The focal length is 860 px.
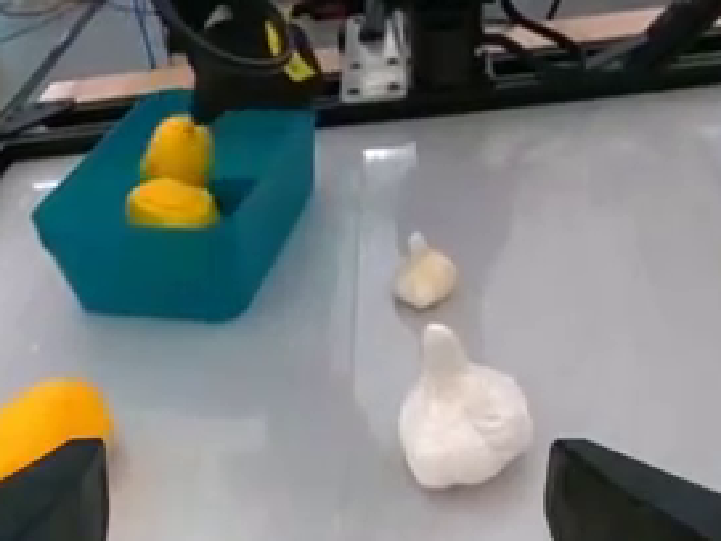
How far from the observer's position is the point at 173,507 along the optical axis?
1.213ft

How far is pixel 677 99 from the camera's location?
2.123 feet

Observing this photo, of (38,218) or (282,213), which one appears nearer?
(38,218)

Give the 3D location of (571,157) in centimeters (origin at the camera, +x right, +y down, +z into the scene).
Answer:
(13.6, -7.3, 59.5)

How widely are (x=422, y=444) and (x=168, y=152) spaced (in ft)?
0.774

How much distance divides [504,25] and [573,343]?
0.383 metres

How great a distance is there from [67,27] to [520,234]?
375.1 cm

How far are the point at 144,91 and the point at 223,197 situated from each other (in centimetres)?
23.8

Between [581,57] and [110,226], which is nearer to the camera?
[110,226]

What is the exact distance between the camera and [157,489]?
1.247ft

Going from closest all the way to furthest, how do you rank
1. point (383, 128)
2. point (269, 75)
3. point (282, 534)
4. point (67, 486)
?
point (67, 486) < point (282, 534) < point (269, 75) < point (383, 128)

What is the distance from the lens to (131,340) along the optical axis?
0.476 m

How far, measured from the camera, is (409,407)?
0.366 m

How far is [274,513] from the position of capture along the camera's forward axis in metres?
0.363

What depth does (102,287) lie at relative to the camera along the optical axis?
19.04 inches

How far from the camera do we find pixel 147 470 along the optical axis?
0.390m

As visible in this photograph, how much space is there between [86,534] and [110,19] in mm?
4035

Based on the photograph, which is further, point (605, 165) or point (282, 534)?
point (605, 165)

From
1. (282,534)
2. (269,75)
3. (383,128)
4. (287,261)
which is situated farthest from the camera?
(383,128)

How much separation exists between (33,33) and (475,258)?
12.479 feet

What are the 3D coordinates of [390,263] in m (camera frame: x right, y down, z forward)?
(0.016, -0.003, 0.514)

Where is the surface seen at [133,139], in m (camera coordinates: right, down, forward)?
(-0.156, -0.090, 0.583)

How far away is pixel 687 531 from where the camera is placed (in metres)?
0.081
